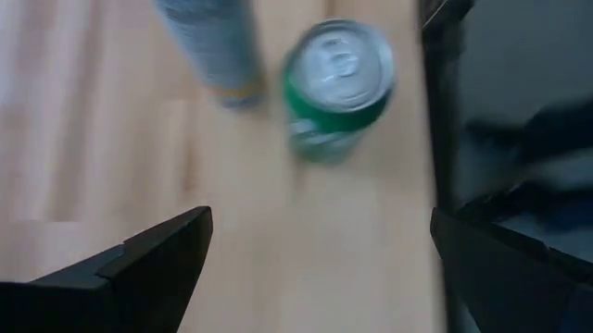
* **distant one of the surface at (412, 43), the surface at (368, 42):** surface at (412, 43)
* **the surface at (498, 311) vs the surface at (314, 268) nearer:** surface at (498, 311)
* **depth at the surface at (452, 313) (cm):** 26
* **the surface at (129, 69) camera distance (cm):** 28
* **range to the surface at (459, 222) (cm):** 9
